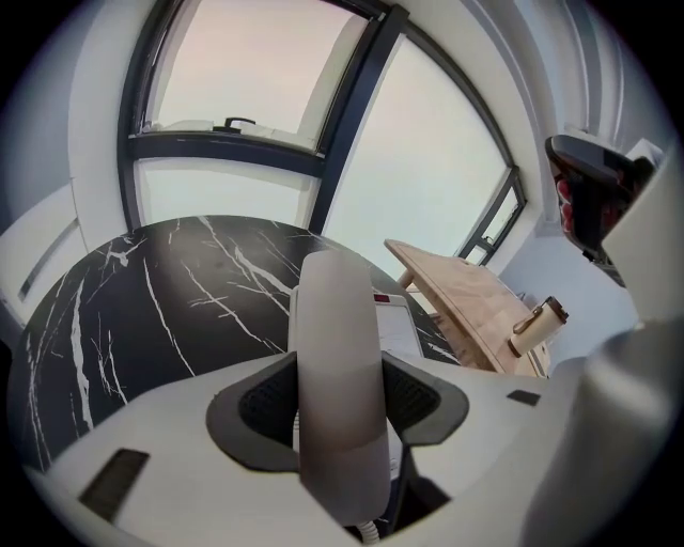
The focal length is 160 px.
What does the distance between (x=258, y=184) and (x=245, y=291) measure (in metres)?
0.624

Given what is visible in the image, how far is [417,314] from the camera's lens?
12.94 inches

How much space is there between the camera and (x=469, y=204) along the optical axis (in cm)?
108.8

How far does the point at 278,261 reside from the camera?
31.7 centimetres

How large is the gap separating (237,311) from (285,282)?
0.097 meters

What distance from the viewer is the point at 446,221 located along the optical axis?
113.1 centimetres

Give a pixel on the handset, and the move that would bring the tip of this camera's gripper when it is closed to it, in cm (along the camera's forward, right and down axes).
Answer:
(338, 353), offset (-3.2, -0.8, -1.2)

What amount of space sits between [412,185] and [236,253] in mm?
985

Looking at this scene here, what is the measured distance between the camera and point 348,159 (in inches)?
27.03

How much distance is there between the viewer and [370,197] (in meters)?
0.839

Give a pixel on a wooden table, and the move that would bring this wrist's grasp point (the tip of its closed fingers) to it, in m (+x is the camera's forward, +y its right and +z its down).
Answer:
(471, 311), offset (0.269, 0.372, 0.057)

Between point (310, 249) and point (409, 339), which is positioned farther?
point (310, 249)

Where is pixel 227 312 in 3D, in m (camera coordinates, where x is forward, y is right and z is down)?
(0.195, -0.155, 0.055)

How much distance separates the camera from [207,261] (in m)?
0.250

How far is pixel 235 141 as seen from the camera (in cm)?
45.4

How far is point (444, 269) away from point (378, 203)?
53.2cm

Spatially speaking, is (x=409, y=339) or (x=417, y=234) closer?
(x=409, y=339)

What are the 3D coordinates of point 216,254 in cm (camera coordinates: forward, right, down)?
(27.0, -23.9, -3.5)

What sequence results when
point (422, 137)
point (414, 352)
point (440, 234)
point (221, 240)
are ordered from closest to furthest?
point (414, 352) < point (221, 240) < point (422, 137) < point (440, 234)
